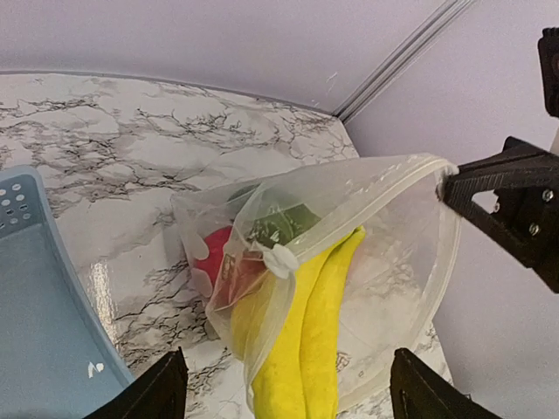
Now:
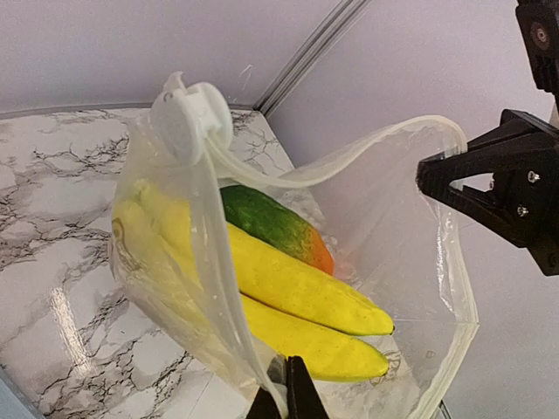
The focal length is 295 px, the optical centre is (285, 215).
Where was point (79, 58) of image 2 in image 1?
[190, 36]
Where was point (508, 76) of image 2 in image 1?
out of view
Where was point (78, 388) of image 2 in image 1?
[148, 325]
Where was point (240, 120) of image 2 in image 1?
[322, 122]
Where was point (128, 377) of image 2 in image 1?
[202, 324]
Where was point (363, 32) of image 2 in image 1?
[439, 55]
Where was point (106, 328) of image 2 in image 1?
[189, 274]
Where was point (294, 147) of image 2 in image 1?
[368, 154]
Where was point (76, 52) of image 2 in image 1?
[189, 31]
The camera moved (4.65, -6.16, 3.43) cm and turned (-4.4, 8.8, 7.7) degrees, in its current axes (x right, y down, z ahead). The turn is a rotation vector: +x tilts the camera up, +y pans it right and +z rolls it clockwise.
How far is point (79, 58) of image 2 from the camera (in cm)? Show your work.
Same point in image 1: (190, 36)
Lens distortion: too large to triangulate
Depth by eye: about 30.5 cm
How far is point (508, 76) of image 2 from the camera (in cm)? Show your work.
Same point in image 1: out of view, so can't triangulate
Depth by eye: about 33.7 cm
